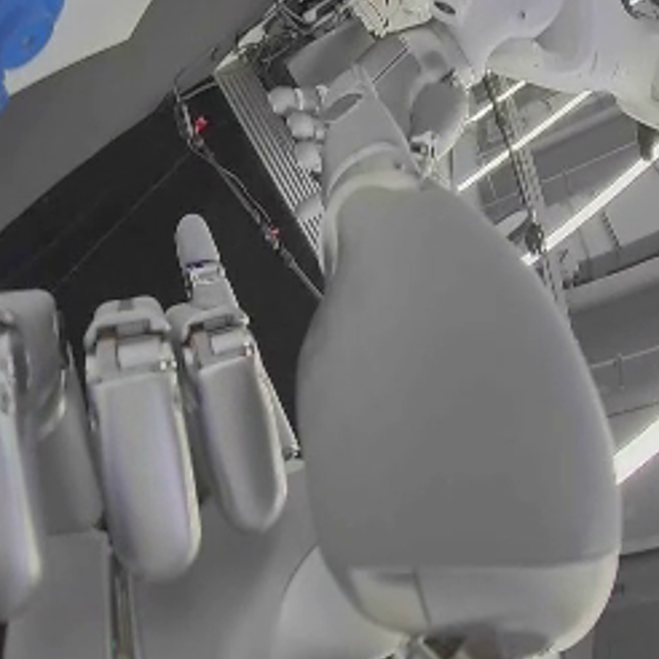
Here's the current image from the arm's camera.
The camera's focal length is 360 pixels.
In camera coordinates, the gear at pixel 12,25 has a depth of 0.106 m.
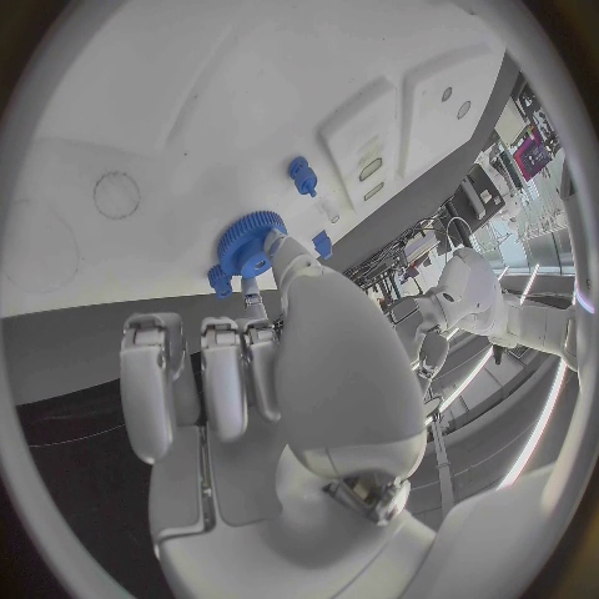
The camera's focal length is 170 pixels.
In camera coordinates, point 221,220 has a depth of 0.102 m.
